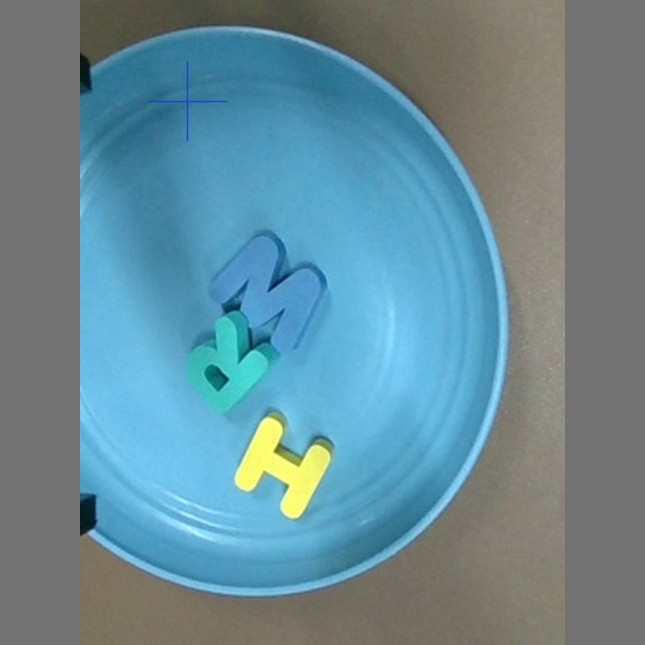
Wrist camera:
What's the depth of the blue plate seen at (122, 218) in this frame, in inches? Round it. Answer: approximately 10 inches
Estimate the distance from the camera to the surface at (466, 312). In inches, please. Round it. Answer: approximately 9 inches
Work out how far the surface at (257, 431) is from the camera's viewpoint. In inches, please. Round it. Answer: approximately 10 inches
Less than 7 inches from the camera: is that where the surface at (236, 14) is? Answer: nope
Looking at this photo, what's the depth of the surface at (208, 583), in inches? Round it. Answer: approximately 10 inches
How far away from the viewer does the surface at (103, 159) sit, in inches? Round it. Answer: approximately 10 inches
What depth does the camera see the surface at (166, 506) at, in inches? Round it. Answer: approximately 10 inches
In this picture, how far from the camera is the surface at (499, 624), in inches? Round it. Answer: approximately 10 inches
